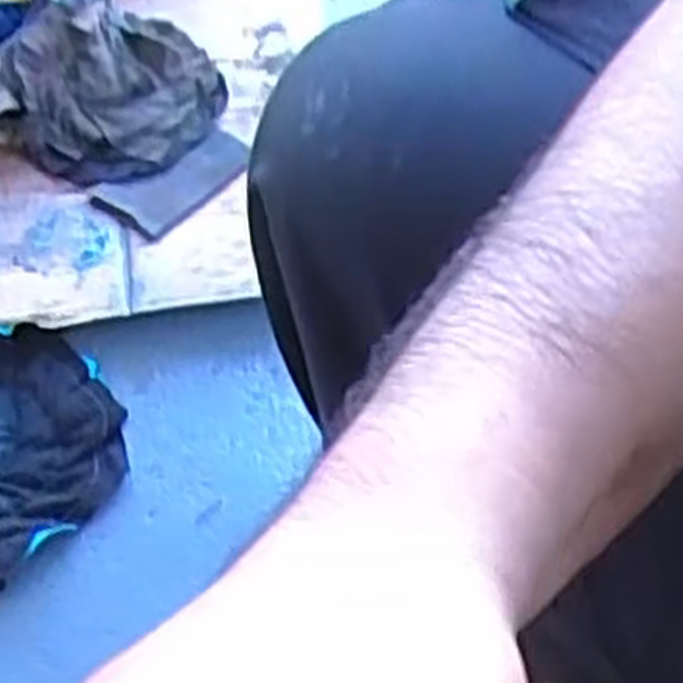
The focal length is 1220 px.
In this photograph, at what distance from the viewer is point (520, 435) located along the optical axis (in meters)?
0.20

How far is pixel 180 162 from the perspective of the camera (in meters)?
0.95

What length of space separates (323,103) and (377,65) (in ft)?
0.06

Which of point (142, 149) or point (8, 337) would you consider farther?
point (142, 149)

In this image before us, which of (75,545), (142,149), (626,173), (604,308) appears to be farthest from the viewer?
(142,149)

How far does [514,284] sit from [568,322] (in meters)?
0.01

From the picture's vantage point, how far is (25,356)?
0.83m

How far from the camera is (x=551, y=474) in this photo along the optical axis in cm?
20.5

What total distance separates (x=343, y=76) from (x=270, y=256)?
0.192 feet

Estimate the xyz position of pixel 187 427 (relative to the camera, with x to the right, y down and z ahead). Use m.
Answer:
(-0.106, 0.059, 0.836)

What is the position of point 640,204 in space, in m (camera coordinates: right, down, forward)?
(0.057, -0.026, 0.245)

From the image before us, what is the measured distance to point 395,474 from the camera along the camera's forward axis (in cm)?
19.5

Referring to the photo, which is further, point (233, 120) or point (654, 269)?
point (233, 120)

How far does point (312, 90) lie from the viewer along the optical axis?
1.248ft

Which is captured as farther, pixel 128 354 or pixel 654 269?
pixel 128 354

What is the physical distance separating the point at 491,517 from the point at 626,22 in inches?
9.01

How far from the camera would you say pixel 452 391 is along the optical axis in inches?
8.07

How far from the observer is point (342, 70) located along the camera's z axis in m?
0.38

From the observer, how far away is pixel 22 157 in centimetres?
94.9

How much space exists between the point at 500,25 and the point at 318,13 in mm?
725

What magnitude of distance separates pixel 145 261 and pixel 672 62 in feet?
2.07

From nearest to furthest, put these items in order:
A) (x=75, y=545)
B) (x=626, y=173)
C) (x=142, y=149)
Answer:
(x=626, y=173)
(x=75, y=545)
(x=142, y=149)

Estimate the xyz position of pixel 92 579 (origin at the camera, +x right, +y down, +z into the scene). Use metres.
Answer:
(-0.158, 0.150, 0.758)
